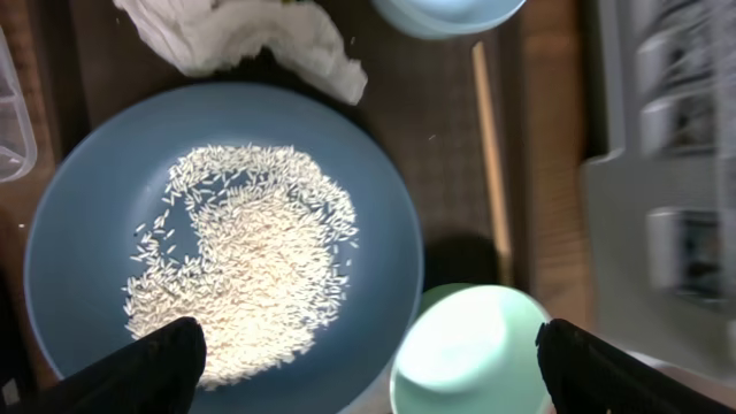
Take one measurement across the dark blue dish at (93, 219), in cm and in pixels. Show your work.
Actual span ≈ 19.8 cm
Edge pixels: (28, 248), (421, 248)
Apparent span = 421 - 28 = 393 px
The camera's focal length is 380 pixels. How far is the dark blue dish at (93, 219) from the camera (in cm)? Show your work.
Distance = focal length * actual span / apparent span = 380 * 19.8 / 393 = 19.1 cm
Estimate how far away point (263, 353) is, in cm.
24.7
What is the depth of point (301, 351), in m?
0.25
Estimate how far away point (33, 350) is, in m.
0.22
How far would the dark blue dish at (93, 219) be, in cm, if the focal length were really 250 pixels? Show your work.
Distance = focal length * actual span / apparent span = 250 * 19.8 / 393 = 12.6 cm
